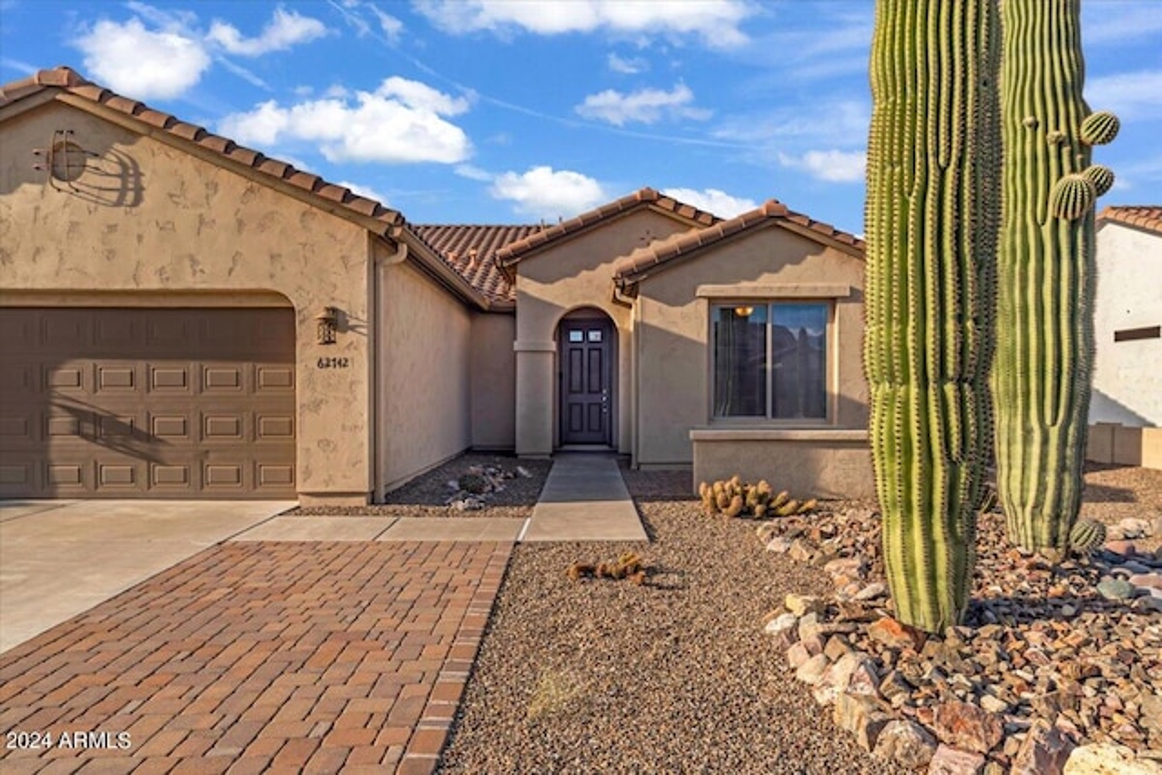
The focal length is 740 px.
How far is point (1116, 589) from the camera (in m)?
5.219
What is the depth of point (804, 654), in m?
4.254
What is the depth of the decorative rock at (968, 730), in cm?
331.6
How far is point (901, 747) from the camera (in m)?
3.262
